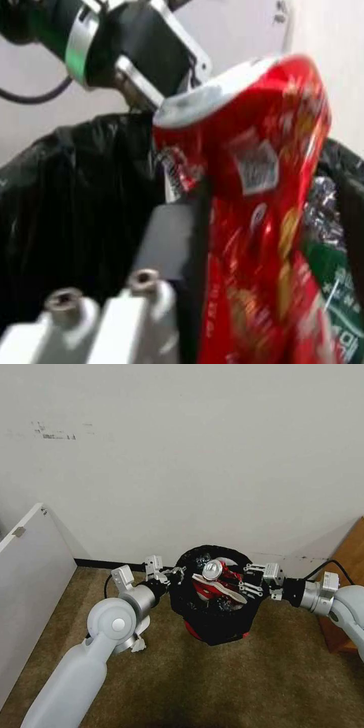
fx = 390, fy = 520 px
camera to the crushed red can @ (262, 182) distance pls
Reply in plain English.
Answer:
The distance between the lens and the crushed red can @ (262, 182) is 123 mm.
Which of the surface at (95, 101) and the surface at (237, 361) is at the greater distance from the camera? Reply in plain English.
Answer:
Measured from the camera, the farther of the surface at (95, 101) and the surface at (237, 361) is the surface at (95, 101).
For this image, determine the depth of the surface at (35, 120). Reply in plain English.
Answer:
In this image, the depth of the surface at (35, 120) is roughly 818 mm.
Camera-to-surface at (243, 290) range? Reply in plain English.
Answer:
Along the camera's viewing axis, the surface at (243, 290) is 132 mm out.
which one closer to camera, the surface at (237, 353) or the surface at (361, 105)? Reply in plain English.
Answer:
Of the surface at (237, 353) and the surface at (361, 105), the lower depth value goes to the surface at (237, 353).
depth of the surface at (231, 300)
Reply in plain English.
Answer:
Along the camera's viewing axis, the surface at (231, 300) is 135 mm out.
